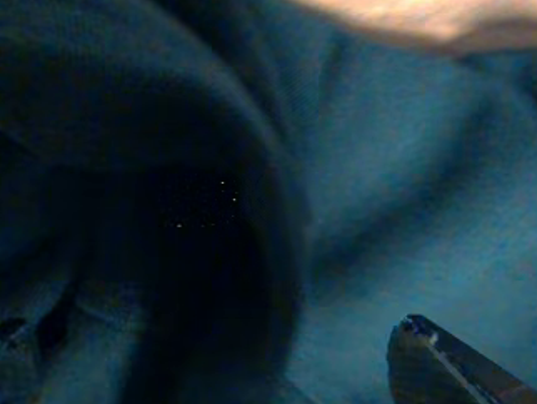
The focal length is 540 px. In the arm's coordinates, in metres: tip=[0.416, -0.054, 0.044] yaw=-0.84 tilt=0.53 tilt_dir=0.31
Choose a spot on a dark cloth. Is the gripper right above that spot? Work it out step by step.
Dark cloth: pixel (32, 144)
Going straight down, the gripper lands at: (165, 282)
Error right in the image ≈ -0.035 m
Error up in the image ≈ 0.038 m
Image right, in the arm's axes = (cos(yaw), sin(yaw)) = (cos(-0.84), sin(-0.84)) = (0.667, -0.745)
Image up, in the arm's axes = (-sin(yaw), cos(yaw)) = (0.745, 0.667)
Move = error right * image right + error up * image up = -0.035 * (0.667, -0.745) + 0.038 * (0.745, 0.667) = (0.005, 0.051) m
Goal = tip + move = (0.416, -0.054) + (0.005, 0.051) = (0.421, -0.003) m
Length of the move = sqrt(0.005^2 + 0.051^2) = 0.051 m
Lined up (within 0.02 m)? 0.051 >= 0.02, so no
